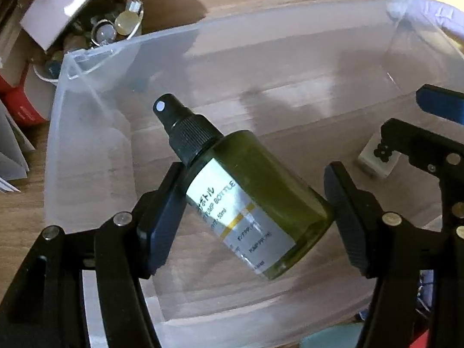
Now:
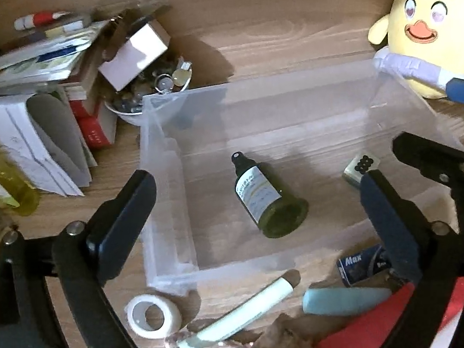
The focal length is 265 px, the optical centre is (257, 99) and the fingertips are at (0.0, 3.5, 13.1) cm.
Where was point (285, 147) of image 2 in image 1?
[275, 117]
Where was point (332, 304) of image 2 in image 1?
[338, 346]
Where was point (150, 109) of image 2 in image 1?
[74, 71]
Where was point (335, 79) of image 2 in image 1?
[342, 24]
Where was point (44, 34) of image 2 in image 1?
out of view
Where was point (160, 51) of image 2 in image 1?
out of view
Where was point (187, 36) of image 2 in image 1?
out of view
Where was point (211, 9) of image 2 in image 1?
out of view
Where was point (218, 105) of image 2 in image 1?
[183, 57]
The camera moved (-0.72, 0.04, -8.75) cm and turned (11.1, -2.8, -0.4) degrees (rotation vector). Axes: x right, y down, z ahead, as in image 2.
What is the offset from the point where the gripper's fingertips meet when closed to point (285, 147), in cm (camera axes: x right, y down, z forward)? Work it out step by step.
Same point in image 1: (275, 117)
Lens distortion: small
Corrected for the turn = (275, 117) rotated by (-11.1, 2.8, 0.4) degrees = (289, 170)
Disparity in y = 170 − 147 = 23 px
Pixels from centre = 170 − 99 = 71 px
Depth = (focal length × move down − pixels from centre × move ahead) / disparity = (265 × 0.04 − 71 × (-8.75)) / 23 = (10.6 − (-621.25)) / 23 = 631.85 / 23 = 27.5 cm
Right of the camera = (x − centre x) × depth / focal length = (285 − 257) × 27.5 / 265 = 2.9 cm
Down from the camera = (y − centre y) × depth / focal length = (147 − 99) × 27.5 / 265 = 5.0 cm
From the fingertips = (right, down, depth) − fingertips = (2.9, 5.0, 27.5) − (0.0, 3.5, 13.1) = (2.9, 1.5, 14.4) cm
If I closed now, would that point be between the fingertips? no
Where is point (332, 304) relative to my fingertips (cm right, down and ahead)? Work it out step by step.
Same point in image 1: (338, 346)
Lens distortion: too large to triangulate
Estimated depth ≈ 15.1 cm
Right of the camera ≈ 5.7 cm
Down from the camera ≈ 15.6 cm
From the fingertips = (right, down, depth) − fingertips = (5.7, 15.6, 15.1) − (0.0, 3.5, 13.1) = (5.7, 12.1, 2.0) cm
If I closed now, would that point be between the fingertips? no
